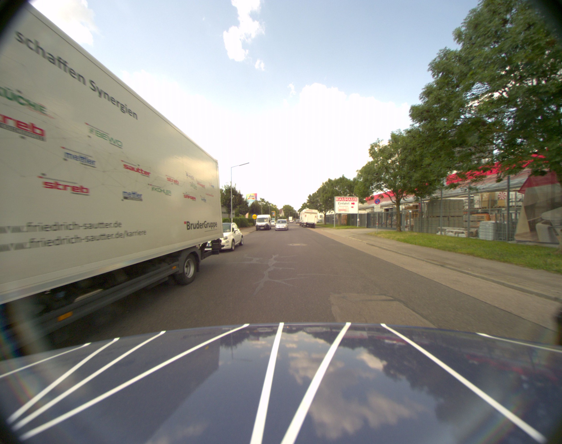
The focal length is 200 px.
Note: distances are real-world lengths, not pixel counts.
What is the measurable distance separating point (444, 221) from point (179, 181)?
21582mm

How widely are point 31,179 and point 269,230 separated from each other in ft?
92.1

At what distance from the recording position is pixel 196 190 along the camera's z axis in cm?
530

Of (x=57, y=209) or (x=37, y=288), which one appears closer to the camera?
(x=37, y=288)

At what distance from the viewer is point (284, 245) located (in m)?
12.8

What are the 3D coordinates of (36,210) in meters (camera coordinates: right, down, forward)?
(-2.33, -0.13, 1.87)

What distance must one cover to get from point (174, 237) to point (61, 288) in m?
2.13

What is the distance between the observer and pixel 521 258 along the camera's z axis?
7631 mm

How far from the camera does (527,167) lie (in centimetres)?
630

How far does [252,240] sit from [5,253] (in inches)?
577

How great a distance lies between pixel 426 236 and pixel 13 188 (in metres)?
18.9

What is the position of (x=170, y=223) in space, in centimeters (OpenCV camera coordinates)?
(-226, -1, 398)

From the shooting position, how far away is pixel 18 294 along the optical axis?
5.63 feet

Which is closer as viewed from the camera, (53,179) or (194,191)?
(53,179)

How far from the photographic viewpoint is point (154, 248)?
348 centimetres

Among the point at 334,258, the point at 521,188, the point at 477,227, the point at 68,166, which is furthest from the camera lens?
the point at 477,227

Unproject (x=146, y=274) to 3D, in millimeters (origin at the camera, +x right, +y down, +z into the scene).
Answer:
(-2401, 893, 3502)

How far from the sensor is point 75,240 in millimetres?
2193

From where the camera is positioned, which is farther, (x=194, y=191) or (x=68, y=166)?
(x=194, y=191)

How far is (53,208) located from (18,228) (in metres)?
0.34

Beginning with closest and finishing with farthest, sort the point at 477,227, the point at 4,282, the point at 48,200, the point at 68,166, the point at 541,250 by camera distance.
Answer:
1. the point at 4,282
2. the point at 48,200
3. the point at 68,166
4. the point at 541,250
5. the point at 477,227

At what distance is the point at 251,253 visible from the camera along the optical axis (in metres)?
9.79

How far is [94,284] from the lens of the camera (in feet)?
7.79
